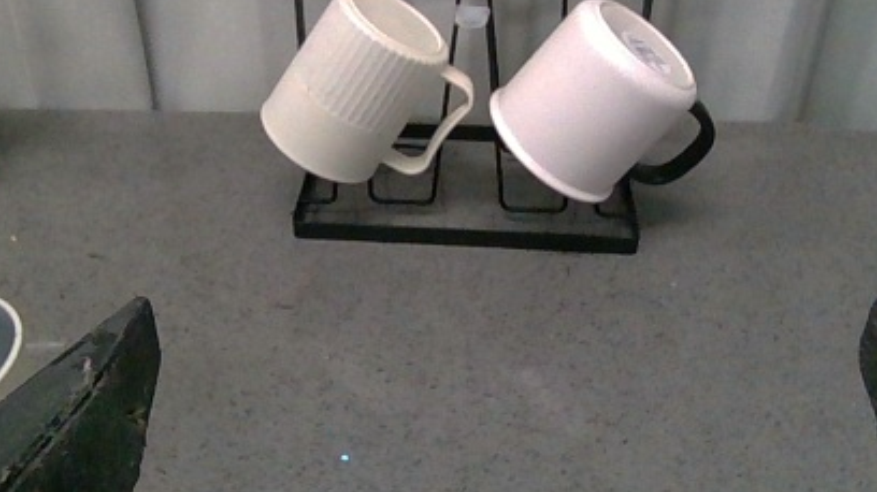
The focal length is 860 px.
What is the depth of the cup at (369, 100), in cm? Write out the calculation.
Actual span ≈ 11.2 cm
Edges: (321, 174), (424, 19)
Span in pixels = √((424 − 321)² + (174 − 19)²) = 186 px
Distance = focal length × actual span / span in pixels = 860 × 11.2 / 186 = 51.8 cm
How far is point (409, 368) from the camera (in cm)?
46.8
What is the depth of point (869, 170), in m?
0.637
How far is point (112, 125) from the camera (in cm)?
69.2
